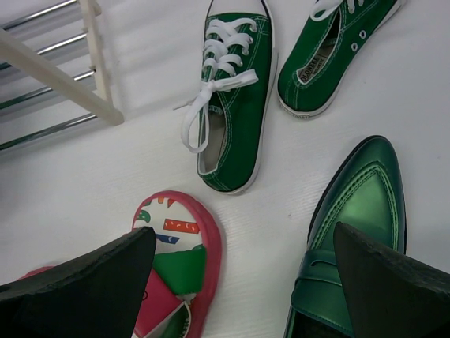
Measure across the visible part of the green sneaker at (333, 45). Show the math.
Real size ≈ 6.3 cm
Endpoints: (305, 25), (352, 59)
Size in the image = sqrt((352 - 305)^2 + (59 - 25)^2) = 58 px
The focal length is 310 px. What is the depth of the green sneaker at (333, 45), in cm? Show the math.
Depth = focal length * real size / size in the image = 310 * 6.3 / 58 = 33.7 cm
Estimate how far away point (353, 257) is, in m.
0.120
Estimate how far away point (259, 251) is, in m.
0.355
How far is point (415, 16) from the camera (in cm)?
36.9
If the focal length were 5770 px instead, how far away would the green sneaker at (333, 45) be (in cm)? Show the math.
Depth = focal length * real size / size in the image = 5770 * 6.3 / 58 = 626.7 cm
